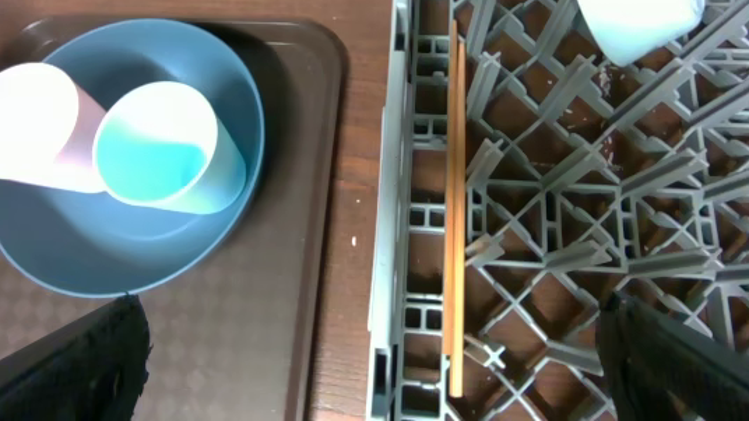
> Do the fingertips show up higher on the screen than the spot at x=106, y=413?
yep
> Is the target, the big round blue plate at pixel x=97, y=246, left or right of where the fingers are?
left
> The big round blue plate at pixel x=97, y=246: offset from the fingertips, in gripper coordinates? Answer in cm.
19.7 cm to the left, 12.0 cm down, 20.5 cm forward
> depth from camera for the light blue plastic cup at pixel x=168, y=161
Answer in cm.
32.0 cm
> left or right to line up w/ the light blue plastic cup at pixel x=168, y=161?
left
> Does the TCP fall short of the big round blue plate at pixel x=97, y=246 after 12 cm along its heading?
yep
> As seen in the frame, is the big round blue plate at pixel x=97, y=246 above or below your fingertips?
above
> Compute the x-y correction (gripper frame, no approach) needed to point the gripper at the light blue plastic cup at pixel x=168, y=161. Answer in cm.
13.8 cm to the left, 5.8 cm down
